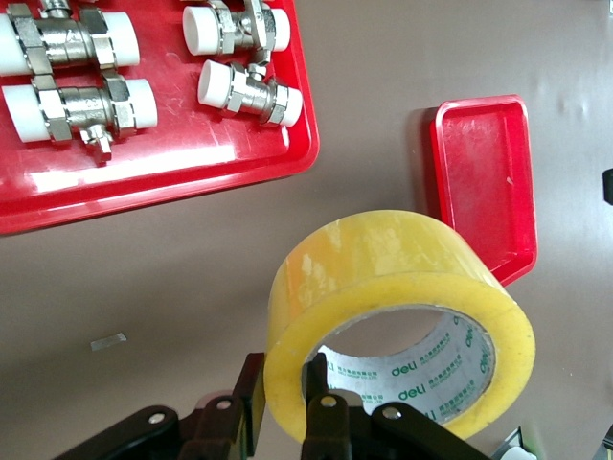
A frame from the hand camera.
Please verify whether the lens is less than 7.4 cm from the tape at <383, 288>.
No
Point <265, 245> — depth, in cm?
Roughly 43.7 cm
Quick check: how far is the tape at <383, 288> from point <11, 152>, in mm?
Roughly 332 mm
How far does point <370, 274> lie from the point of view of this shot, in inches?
Roughly 5.1 in
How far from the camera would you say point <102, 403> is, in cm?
Roughly 34.9 cm
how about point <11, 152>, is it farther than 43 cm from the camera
No
